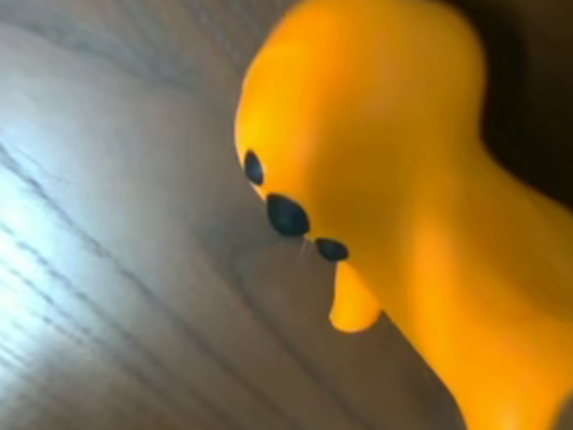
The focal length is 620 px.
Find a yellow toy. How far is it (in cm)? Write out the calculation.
Position in the image: (461, 252)
Edge pixels: (297, 6), (554, 422)
Size in the image = √((554 - 297)² + (422 - 6)²) = 489 px
Real size ≈ 12.6 cm
Depth = focal length · real size / size in the image = 620 · 12.6 / 489 = 16.0 cm
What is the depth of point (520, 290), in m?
0.15
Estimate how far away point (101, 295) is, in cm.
21.8
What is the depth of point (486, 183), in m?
0.15
